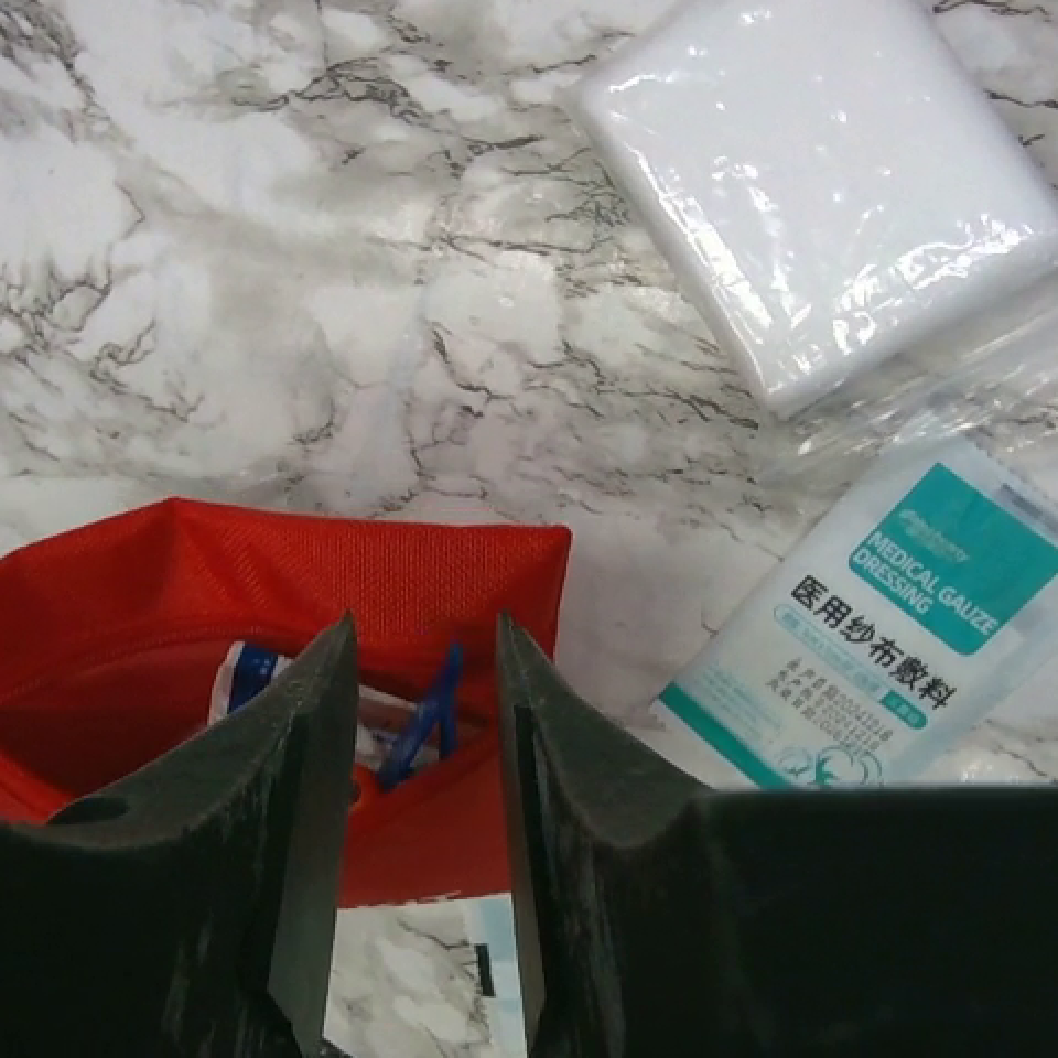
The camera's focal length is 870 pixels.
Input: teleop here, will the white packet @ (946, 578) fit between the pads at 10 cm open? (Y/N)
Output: Y.
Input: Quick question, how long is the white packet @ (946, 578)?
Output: 9.9 cm.
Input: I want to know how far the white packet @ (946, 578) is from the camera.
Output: 20.4 cm.
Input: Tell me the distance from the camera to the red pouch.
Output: 18.3 cm.
